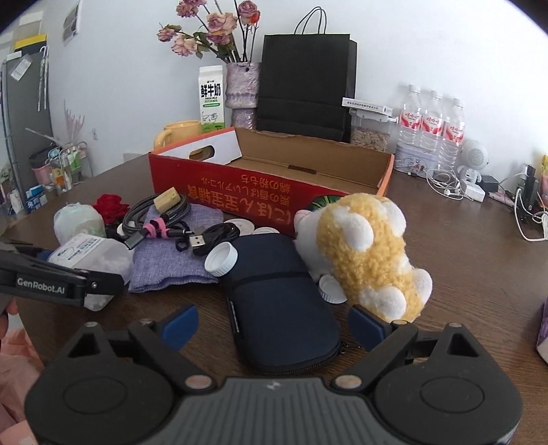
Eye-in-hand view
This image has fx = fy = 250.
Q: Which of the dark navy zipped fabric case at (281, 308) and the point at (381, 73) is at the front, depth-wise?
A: The dark navy zipped fabric case at (281, 308).
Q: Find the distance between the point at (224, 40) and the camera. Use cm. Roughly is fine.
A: 51 cm.
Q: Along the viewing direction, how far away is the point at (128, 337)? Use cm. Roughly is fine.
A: 8 cm.
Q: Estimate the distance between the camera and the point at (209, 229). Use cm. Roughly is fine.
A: 25 cm.
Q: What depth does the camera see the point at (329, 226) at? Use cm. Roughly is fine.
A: 16 cm.
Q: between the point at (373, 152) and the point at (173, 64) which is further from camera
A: The point at (173, 64).
